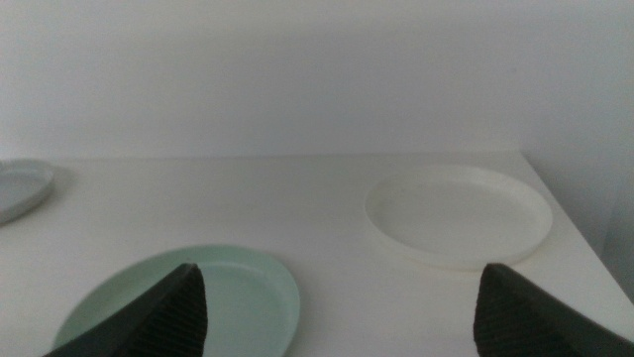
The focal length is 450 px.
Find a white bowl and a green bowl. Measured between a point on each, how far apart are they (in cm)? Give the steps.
White bowl: at (458, 214), depth ≈ 49.7 cm
Green bowl: at (244, 303), depth ≈ 38.5 cm
Gap in the image plane ≈ 22.8 cm
Depth gap = 49.7 - 38.5 = 11.2 cm
Straight-line distance = sqrt(gap in the image plane^2 + depth gap^2) = sqrt(22.8^2 + 11.2^2) = 25.4 cm
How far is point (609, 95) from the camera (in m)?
0.587
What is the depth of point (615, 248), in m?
0.655
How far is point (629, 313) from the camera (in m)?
0.356
